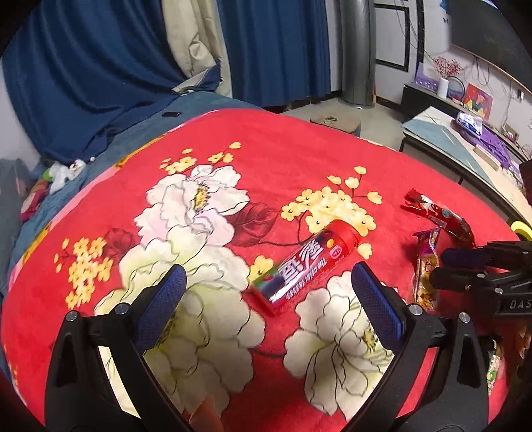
width (the red candy tube): 0.029m
shallower of the red flowered blanket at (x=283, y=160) and the red candy tube: the red candy tube
